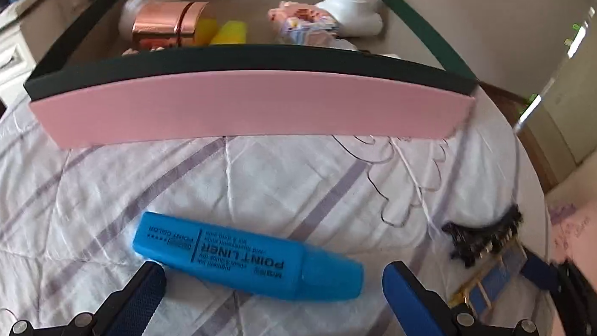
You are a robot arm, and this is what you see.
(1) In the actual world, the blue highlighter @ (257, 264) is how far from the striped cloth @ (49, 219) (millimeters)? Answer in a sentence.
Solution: The straight-line distance between the blue highlighter @ (257, 264) and the striped cloth @ (49, 219) is 123 millimeters.
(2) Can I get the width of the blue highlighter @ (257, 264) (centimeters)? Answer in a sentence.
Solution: The blue highlighter @ (257, 264) has a width of 2.4 centimeters.
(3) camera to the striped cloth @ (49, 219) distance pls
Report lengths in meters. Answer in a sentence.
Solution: Along the camera's viewing axis, the striped cloth @ (49, 219) is 0.110 meters out.
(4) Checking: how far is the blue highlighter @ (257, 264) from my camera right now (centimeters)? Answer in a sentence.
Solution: The range from the camera to the blue highlighter @ (257, 264) is 10.2 centimeters.
